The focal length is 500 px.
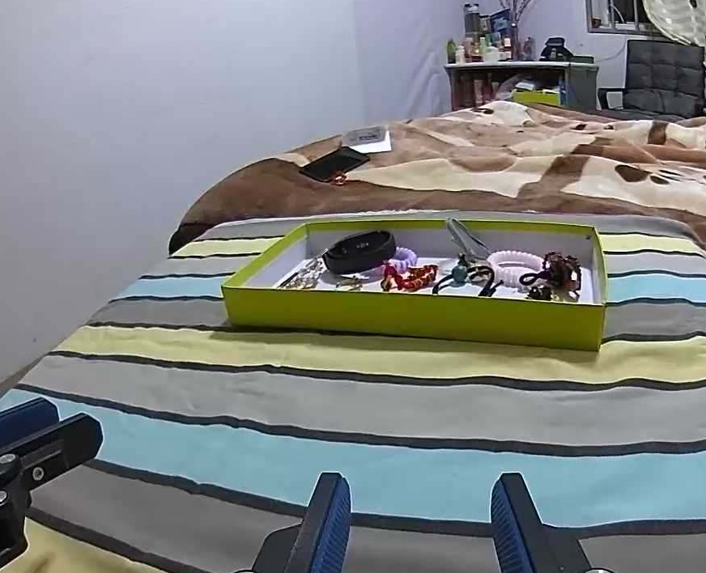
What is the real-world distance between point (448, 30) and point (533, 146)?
1849 millimetres

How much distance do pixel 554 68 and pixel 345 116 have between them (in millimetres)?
1135

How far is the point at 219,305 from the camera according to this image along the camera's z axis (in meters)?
0.431

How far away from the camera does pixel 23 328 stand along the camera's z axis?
4.447 feet

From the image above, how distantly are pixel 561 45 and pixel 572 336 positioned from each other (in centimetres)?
261.0

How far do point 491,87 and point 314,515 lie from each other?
289.3 cm

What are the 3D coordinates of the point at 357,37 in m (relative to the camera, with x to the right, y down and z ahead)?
(-0.011, -1.162, 2.115)

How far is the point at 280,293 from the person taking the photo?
1.163ft

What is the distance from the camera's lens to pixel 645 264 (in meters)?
0.375

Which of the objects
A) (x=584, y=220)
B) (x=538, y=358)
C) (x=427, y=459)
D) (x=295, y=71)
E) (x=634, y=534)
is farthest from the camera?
(x=295, y=71)

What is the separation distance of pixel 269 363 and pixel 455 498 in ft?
0.552

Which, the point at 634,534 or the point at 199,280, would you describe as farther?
the point at 199,280

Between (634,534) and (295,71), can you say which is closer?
(634,534)

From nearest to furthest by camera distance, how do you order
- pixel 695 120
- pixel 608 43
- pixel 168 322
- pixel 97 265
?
pixel 168 322 → pixel 695 120 → pixel 97 265 → pixel 608 43

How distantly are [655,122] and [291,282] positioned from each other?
1.263 meters

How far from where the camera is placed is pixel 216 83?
169.8cm

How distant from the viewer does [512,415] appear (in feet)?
0.798

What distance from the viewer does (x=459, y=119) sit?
146.6 centimetres

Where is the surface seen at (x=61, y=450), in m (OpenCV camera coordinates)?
(-0.111, 0.055, 0.156)

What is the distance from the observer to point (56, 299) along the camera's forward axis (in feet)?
4.687

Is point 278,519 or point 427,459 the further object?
point 427,459

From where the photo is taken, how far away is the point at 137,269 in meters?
1.631

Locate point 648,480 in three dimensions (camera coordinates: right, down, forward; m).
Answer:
(0.132, 0.085, 0.183)
